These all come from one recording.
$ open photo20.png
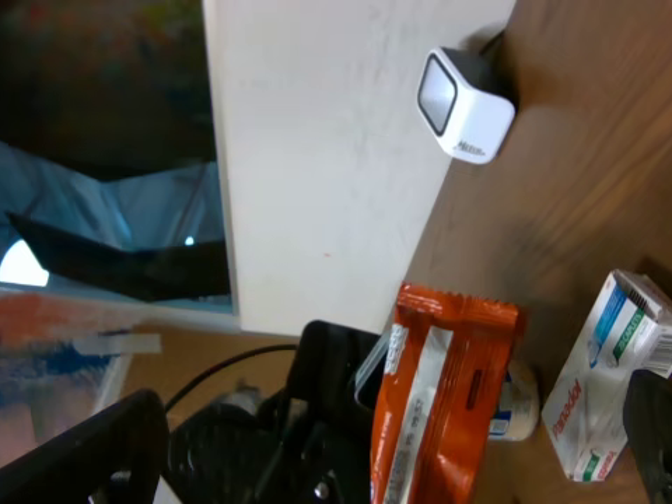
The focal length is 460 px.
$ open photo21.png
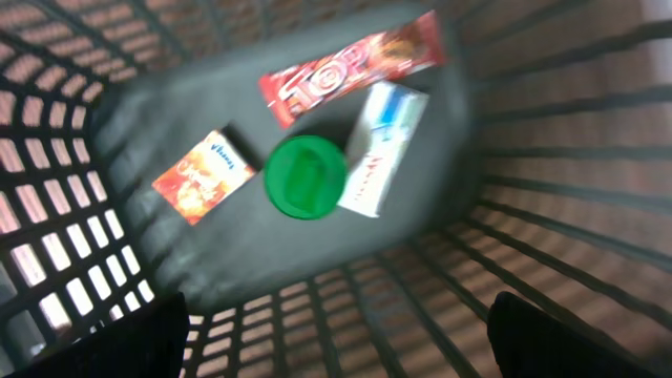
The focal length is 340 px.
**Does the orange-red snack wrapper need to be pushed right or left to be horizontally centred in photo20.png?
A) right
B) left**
B

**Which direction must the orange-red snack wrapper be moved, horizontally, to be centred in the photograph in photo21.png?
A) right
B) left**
A

